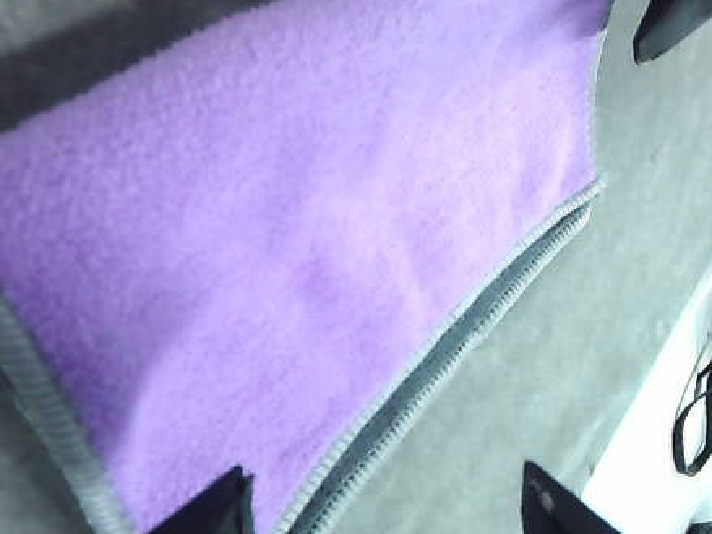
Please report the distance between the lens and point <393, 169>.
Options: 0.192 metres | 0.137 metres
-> 0.192 metres
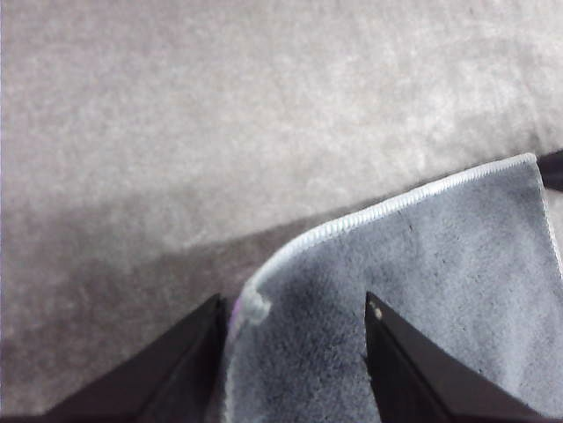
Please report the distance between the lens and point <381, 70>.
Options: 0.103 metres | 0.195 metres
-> 0.195 metres
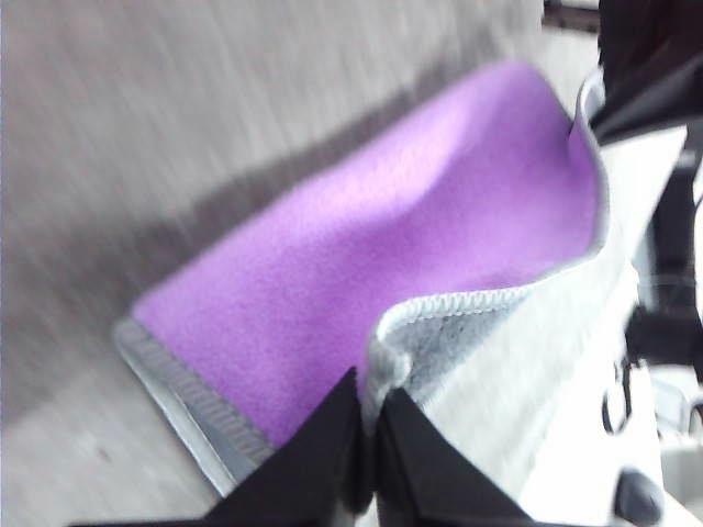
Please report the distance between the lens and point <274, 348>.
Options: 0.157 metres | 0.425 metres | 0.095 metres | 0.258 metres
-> 0.157 metres
